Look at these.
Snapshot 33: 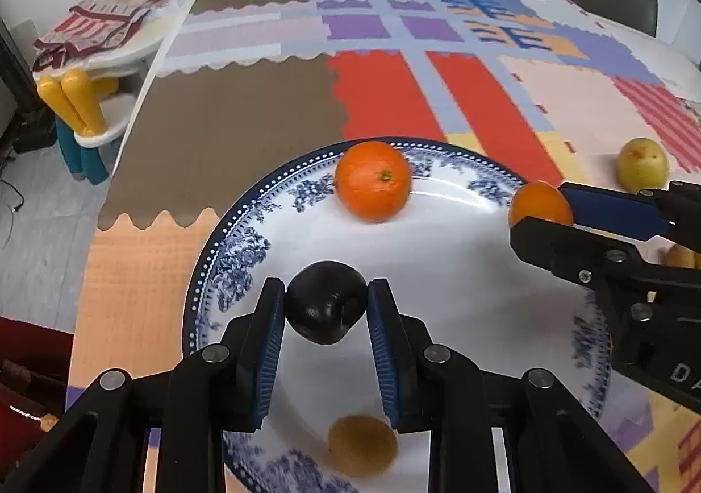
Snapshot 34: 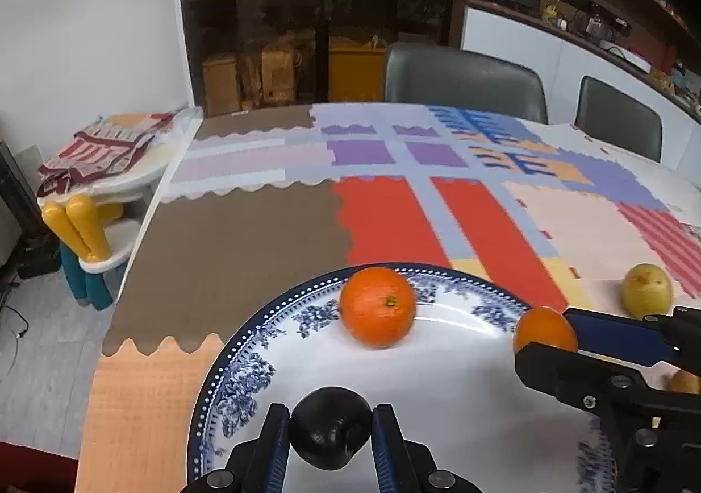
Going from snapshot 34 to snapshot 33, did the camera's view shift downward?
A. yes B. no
A
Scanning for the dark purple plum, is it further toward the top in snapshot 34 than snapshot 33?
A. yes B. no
B
